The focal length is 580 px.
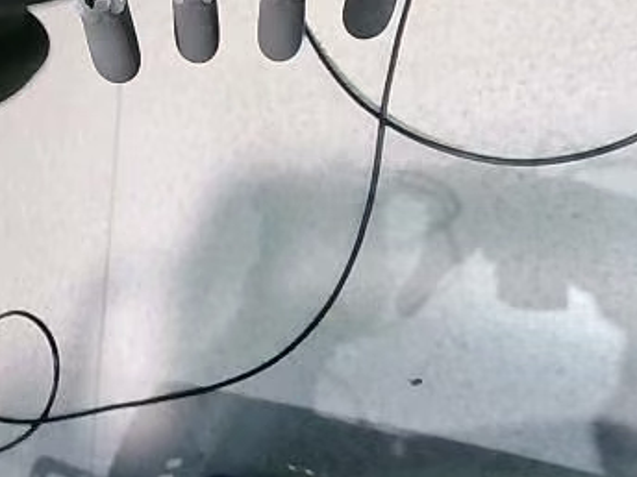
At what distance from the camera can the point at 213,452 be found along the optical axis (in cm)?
54.5

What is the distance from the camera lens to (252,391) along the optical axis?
0.537 meters

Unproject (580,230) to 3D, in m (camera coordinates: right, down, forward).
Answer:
(0.188, -0.008, 0.466)

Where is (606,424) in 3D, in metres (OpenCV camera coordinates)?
(0.192, 0.124, 0.450)

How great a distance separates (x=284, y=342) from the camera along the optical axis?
0.530 m

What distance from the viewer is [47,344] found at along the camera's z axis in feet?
2.091

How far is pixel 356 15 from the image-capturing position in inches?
6.86

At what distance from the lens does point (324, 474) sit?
1.658 ft

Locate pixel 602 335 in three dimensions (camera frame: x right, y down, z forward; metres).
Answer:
(0.194, 0.065, 0.455)

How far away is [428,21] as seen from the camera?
1.686 feet

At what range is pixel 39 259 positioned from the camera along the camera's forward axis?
658mm

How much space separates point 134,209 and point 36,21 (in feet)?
1.903

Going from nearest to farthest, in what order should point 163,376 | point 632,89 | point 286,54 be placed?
point 286,54, point 632,89, point 163,376

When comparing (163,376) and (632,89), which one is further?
(163,376)

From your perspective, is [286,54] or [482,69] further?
[482,69]

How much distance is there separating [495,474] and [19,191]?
58.3cm

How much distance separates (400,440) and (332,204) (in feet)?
0.645

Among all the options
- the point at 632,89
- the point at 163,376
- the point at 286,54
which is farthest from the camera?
the point at 163,376

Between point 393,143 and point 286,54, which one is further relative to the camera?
point 393,143

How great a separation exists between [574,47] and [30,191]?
586mm

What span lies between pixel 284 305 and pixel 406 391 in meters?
0.121

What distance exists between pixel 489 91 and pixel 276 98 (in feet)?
0.616

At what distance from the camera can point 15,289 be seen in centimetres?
66.9
